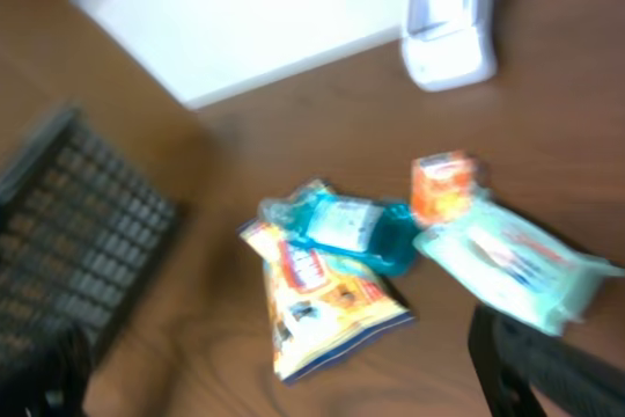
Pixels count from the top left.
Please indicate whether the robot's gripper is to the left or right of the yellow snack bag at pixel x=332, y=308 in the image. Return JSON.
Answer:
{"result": "left"}
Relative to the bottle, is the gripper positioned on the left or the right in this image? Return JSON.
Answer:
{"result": "left"}
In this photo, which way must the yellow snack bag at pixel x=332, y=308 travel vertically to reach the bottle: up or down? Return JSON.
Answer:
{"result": "up"}
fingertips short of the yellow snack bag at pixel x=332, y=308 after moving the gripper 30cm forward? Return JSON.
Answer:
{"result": false}
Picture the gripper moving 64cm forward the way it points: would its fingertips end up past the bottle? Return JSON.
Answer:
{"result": true}
